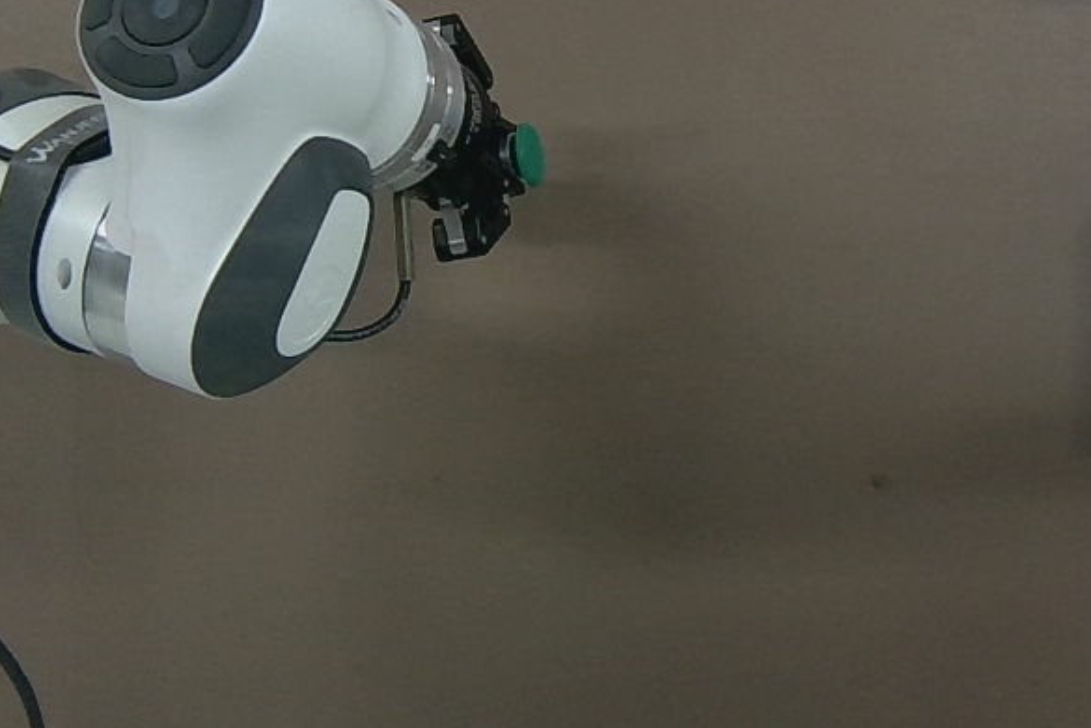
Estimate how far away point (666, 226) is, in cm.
85.0
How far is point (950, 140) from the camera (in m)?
0.853
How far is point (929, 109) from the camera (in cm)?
85.5
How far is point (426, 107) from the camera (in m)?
0.560
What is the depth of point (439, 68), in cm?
57.5
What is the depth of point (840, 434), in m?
0.840
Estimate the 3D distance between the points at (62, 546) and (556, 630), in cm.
32.1
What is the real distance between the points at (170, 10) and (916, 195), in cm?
53.9
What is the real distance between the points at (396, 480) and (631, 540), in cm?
15.9
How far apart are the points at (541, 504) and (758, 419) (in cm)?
15.3
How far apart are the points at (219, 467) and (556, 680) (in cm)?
26.0
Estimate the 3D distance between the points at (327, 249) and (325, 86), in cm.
6.3
